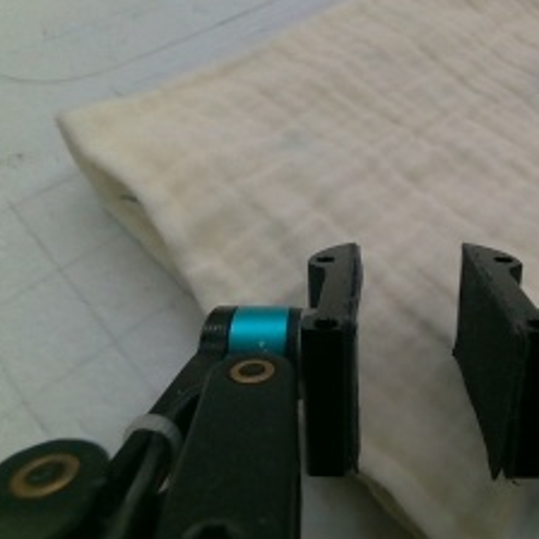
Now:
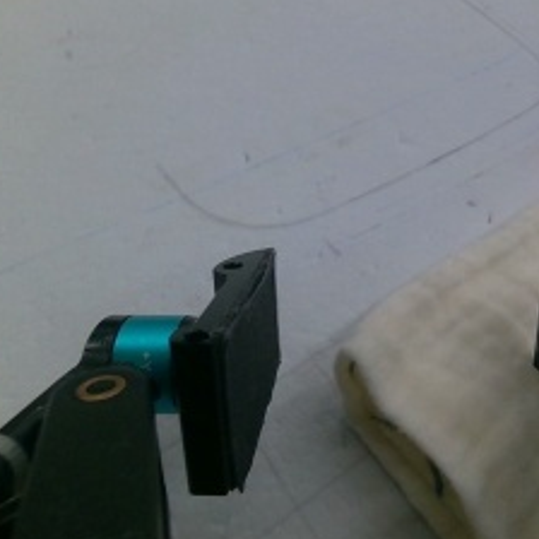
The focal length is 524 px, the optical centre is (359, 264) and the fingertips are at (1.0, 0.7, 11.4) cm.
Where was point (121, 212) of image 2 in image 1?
out of view
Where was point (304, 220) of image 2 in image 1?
[93, 74]
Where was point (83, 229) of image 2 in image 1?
out of view
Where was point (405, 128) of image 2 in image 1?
[199, 0]
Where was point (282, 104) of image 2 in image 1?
out of view
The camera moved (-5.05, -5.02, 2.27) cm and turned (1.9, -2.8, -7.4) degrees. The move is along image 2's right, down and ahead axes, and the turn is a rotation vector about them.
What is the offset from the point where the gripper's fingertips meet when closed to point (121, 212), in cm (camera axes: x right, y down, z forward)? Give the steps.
Same point in image 1: out of view, so can't triangulate
Depth by eye ≈ 13.4 cm
Right of the camera = (x - centre x) * depth / focal length = (121 - 359) * 13.4 / 524 = -6.1 cm
Down from the camera = (y - centre y) * depth / focal length = (212 - 264) * 13.4 / 524 = -1.3 cm
Offset = (right, down, depth) - fingertips = (-6.1, -1.3, 13.4) - (1.0, 0.7, 11.4) = (-7.1, -2.0, 2.0) cm
Would closing now pinch that exact spot? no
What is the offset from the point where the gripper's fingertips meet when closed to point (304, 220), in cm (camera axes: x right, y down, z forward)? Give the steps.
Same point in image 1: (93, 74)
Lens distortion: small
Without the rotation = (93, 74) rotated by (-1.9, 2.8, 7.4) degrees = (152, 67)
Parallax in y = 67 - 220 = -153 px
Pixels from centre = 67 - 264 = -197 px
Depth = (focal length * move down - pixels from centre * move ahead) / parallax = (524 * (-5.02) - (-197) * 2.27) / (-153) = (-2630.48 - (-447.19)) / (-153) = -2183.29 / (-153) = 14.3 cm
Right of the camera = (x - centre x) * depth / focal length = (304 - 359) * 14.3 / 524 = -1.5 cm
Down from the camera = (y - centre y) * depth / focal length = (220 - 264) * 14.3 / 524 = -1.2 cm
Offset = (right, down, depth) - fingertips = (-1.5, -1.2, 14.3) - (1.0, 0.7, 11.4) = (-2.5, -1.9, 2.9) cm
Would closing now pinch that exact spot? no
